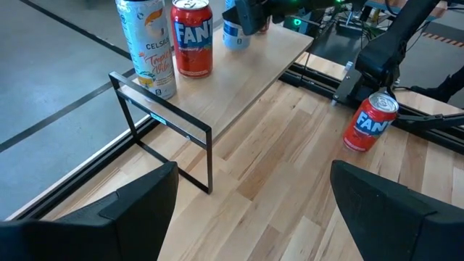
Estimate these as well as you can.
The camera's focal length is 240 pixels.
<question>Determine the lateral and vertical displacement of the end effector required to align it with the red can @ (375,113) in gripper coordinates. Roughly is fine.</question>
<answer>26 centimeters to the right, 6 centimeters down</answer>
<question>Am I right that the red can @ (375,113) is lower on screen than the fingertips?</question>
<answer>no</answer>
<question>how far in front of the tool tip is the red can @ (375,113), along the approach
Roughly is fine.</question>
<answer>33 centimeters</answer>
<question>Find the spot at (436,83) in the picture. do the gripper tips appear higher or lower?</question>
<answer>lower</answer>
